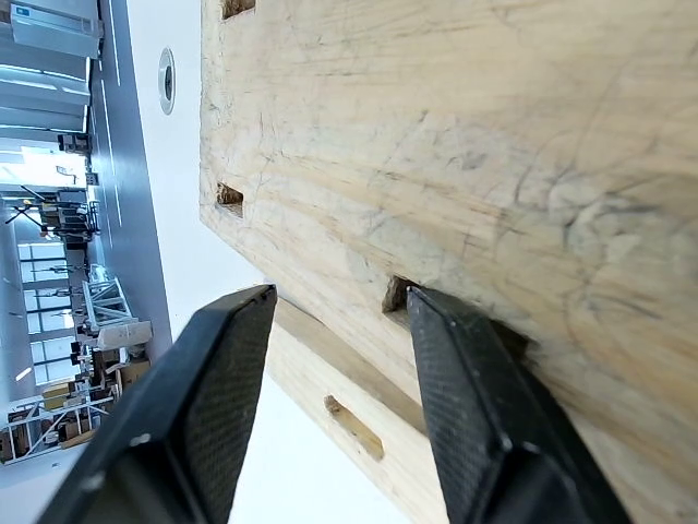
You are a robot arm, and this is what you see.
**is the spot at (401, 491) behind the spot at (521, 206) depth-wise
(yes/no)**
Yes

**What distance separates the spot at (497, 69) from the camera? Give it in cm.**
7.5 centimetres

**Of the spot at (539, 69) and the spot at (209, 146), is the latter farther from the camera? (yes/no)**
Yes

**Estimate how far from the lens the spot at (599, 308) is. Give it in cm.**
6.5 centimetres

